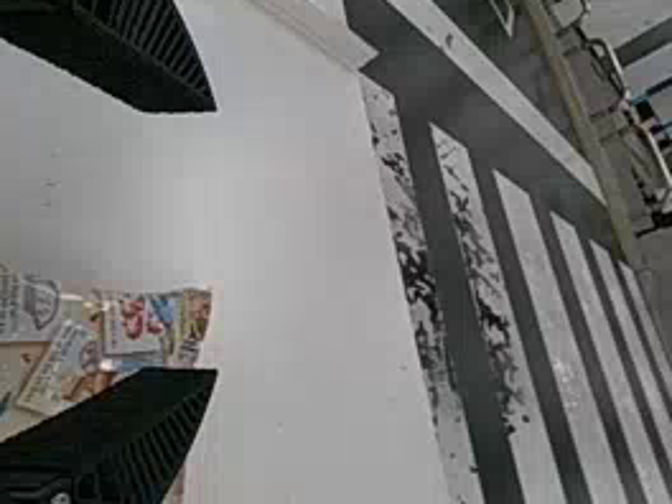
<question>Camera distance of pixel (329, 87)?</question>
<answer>0.7 m</answer>
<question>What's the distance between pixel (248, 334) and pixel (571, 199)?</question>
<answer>4.9 m</answer>
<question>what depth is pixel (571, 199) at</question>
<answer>4.8 m</answer>
